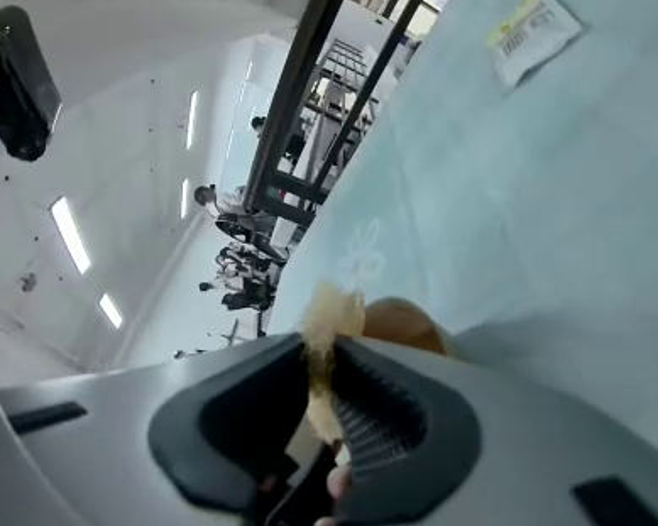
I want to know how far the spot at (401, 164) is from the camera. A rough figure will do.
~0.3 m

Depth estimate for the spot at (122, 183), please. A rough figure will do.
~3.4 m

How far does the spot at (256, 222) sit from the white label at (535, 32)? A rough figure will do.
~2.5 m

